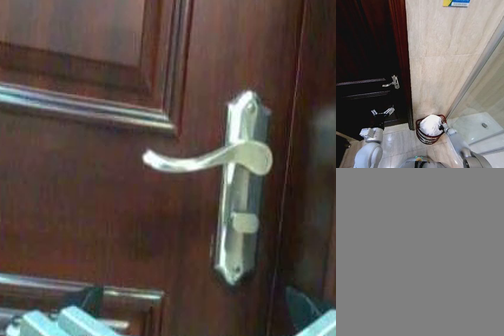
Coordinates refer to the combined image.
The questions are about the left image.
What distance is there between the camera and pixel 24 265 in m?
0.381

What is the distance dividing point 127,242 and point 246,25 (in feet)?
0.666

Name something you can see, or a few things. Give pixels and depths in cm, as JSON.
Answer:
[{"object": "silver lever handle", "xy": [226, 166], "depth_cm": 38.0}]

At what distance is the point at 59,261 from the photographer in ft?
1.258

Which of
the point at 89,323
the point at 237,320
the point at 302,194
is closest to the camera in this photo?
the point at 89,323

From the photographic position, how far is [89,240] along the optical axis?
385mm

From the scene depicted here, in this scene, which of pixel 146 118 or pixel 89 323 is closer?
pixel 89 323

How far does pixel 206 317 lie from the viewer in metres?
0.402

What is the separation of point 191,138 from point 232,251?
96 mm

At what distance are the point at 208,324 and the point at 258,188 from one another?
4.76 inches

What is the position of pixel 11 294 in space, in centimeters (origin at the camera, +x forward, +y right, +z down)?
(38.2, -15.4, 9.3)

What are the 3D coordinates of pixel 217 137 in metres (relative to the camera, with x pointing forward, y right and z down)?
(0.391, 0.051, -0.024)

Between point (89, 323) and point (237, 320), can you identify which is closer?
point (89, 323)

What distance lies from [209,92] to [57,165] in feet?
0.524

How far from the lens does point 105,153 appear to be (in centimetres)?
38.0

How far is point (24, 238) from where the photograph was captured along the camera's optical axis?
14.90 inches

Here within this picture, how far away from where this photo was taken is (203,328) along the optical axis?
40.3 cm

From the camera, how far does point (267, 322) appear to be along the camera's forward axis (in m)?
0.407
